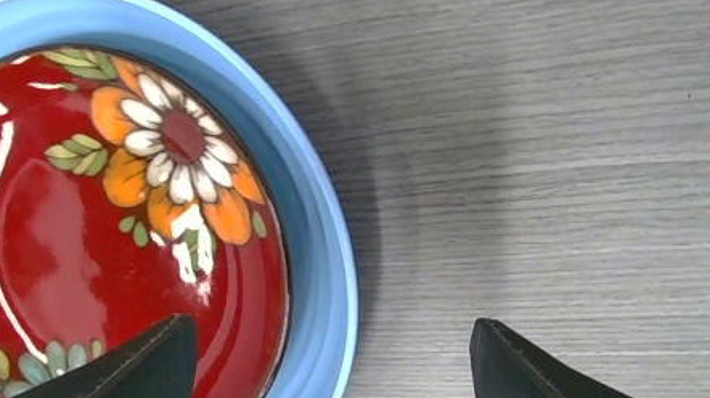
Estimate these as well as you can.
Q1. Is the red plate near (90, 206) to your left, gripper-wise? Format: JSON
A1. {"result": true}

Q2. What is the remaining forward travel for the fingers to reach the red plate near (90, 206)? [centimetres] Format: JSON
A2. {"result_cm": 8.0}

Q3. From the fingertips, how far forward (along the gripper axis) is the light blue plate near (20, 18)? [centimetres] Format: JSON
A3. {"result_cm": 11.3}

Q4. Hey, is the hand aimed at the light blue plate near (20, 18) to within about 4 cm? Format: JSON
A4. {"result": false}

